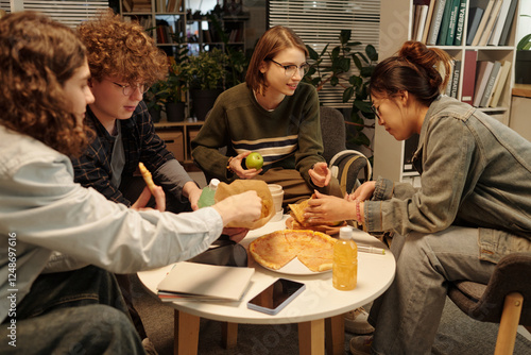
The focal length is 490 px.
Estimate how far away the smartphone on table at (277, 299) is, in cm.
128.0
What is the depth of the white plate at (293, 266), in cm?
142.5
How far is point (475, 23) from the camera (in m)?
3.30
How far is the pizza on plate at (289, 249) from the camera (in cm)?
155.3
